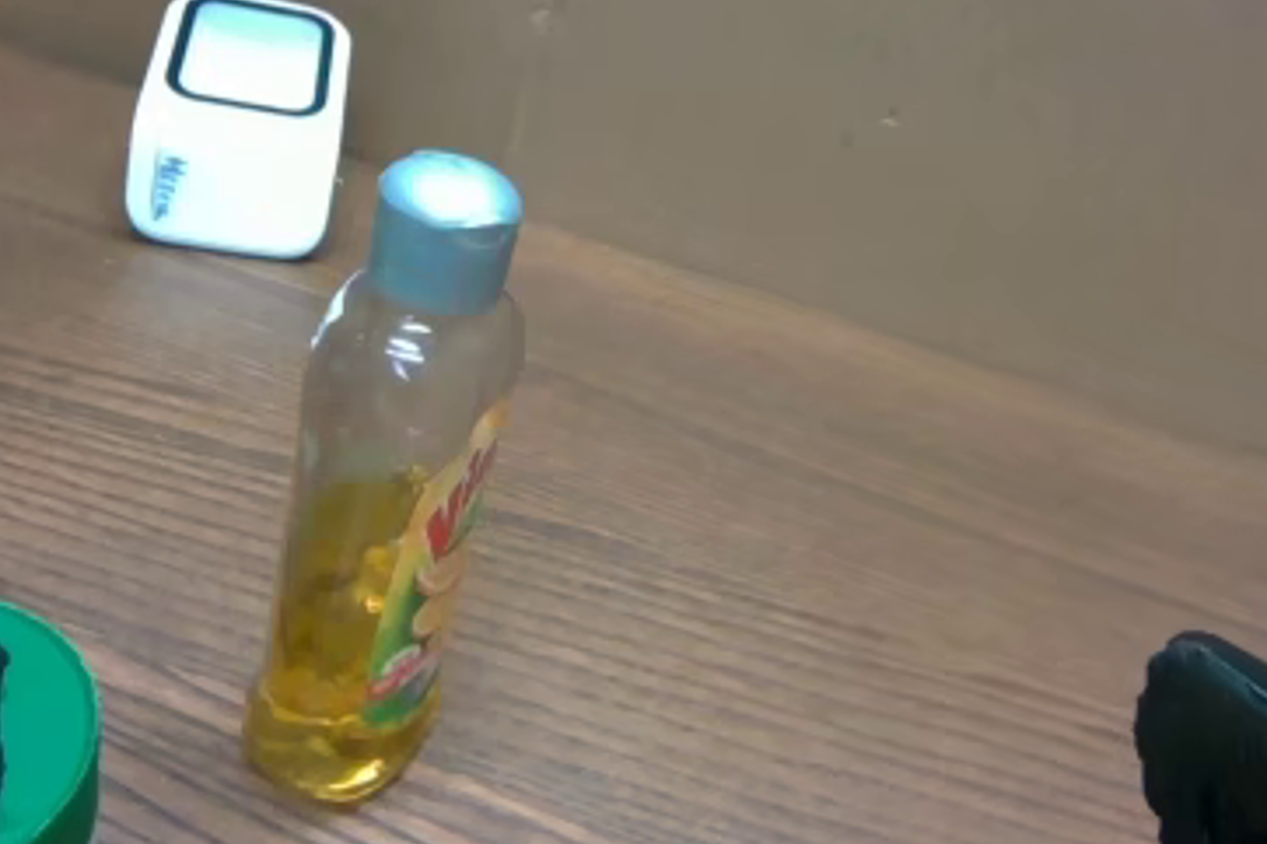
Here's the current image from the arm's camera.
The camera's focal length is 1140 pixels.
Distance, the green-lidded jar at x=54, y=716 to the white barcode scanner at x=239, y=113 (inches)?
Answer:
roughly 14.0 inches
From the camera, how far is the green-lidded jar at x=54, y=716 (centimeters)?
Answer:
Estimated at 19.3 centimeters.
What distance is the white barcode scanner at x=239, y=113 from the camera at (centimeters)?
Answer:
That's 50.9 centimeters.
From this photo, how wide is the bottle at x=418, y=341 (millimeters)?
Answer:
Best guess: 40 millimeters.
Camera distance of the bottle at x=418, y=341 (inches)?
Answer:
Roughly 9.4 inches from the viewpoint.
